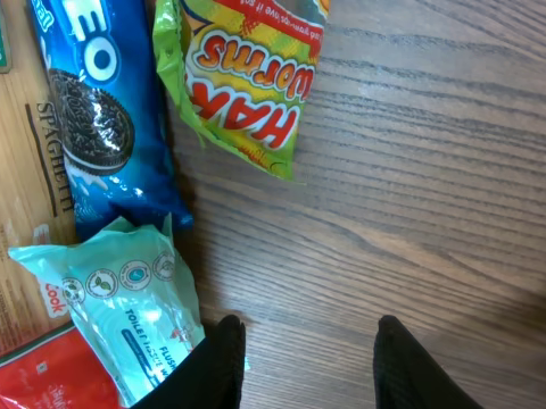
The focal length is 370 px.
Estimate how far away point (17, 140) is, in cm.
16.5
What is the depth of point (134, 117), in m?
0.17
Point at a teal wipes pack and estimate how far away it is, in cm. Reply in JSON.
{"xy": [123, 276], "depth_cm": 17.4}
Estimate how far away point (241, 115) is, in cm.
16.3
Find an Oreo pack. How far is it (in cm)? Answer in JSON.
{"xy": [92, 32], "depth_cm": 15.1}
